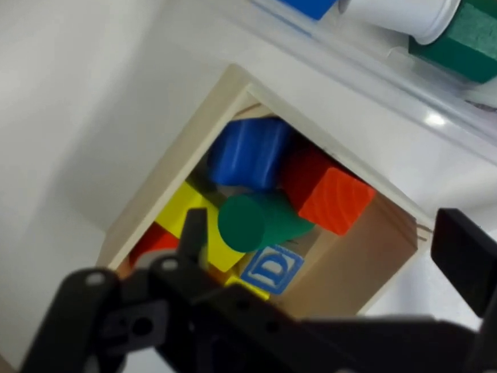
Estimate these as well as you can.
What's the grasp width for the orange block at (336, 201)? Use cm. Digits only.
2.9
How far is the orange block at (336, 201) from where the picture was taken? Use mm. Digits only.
188
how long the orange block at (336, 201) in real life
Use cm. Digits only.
4.5
